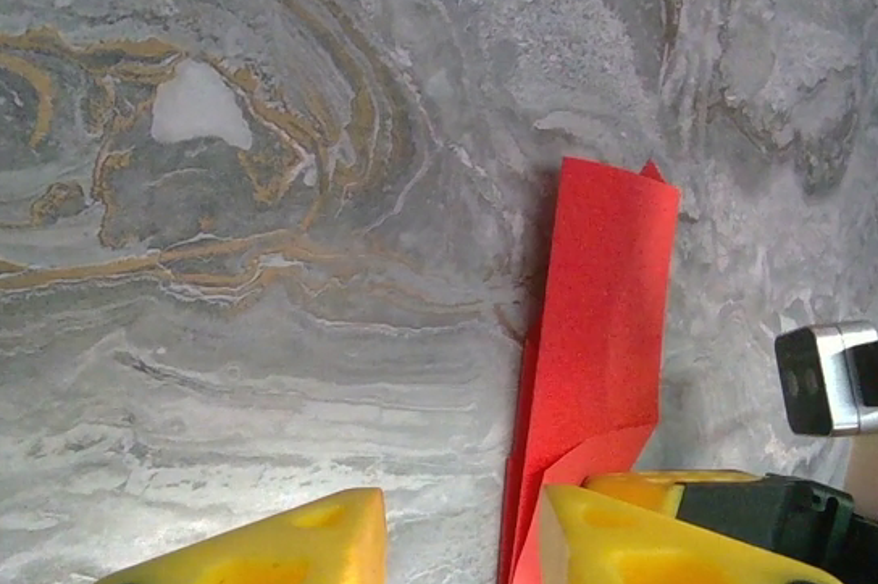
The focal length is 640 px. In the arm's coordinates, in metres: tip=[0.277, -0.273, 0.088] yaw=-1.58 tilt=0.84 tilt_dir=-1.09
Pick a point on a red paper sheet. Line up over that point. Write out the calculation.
Red paper sheet: pixel (591, 367)
Spot straight below the gripper: (236, 415)
Gap right in the picture ≈ 0.132 m
Gap up in the picture ≈ -0.008 m (as if seen from straight overhead; perspective puts the point's pixel above the landing spot)
Picture right, in the arm's axes = (cos(yaw), sin(yaw)) = (cos(-1.58), sin(-1.58)) = (-0.009, -1.000)
Picture up, in the arm's axes = (-sin(yaw), cos(yaw)) = (1.000, -0.009)
Move = gap right * picture right + gap up * picture up = 0.132 * (-0.009, -1.000) + (-0.008) * (1.000, -0.009) = (-0.009, -0.132) m
New position = tip + move = (0.277, -0.273) + (-0.009, -0.132) = (0.268, -0.405) m
Distance to move = sqrt((-0.009)^2 + (-0.132)^2) = 0.132 m
Lined up already (within 0.02 m)? 0.132 >= 0.02, so no
